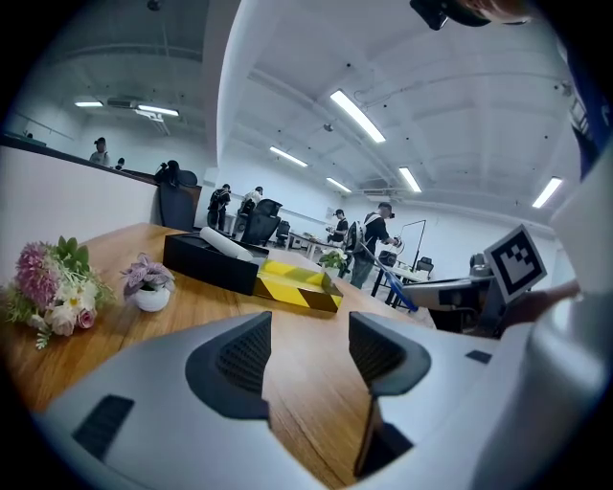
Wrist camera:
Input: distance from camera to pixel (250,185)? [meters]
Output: 4.43 m
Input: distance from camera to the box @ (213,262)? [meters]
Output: 0.30 m
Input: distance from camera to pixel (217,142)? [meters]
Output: 2.27 m
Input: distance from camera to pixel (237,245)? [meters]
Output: 0.34 m
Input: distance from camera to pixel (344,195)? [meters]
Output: 5.90 m
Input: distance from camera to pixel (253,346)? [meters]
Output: 0.07 m
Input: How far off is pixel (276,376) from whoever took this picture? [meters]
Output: 0.14 m
